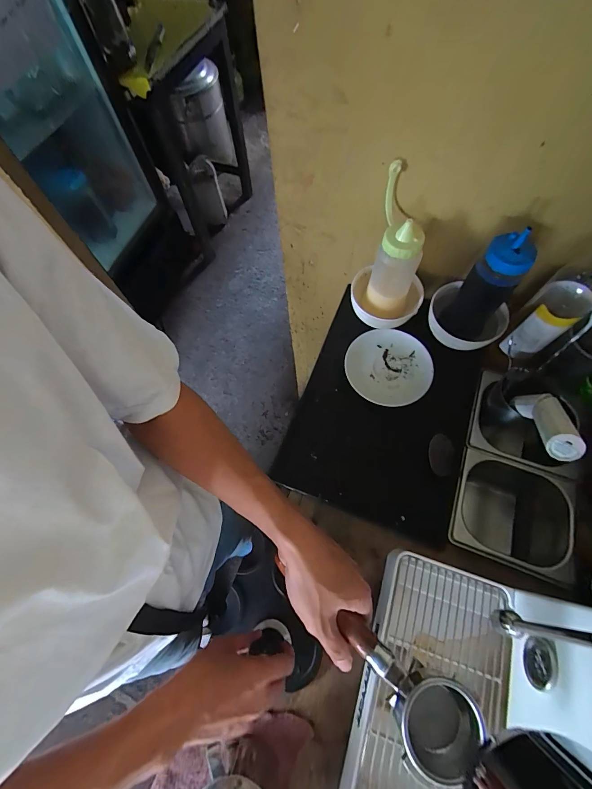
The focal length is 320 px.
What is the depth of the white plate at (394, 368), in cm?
58.9
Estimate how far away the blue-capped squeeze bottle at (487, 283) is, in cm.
53.4
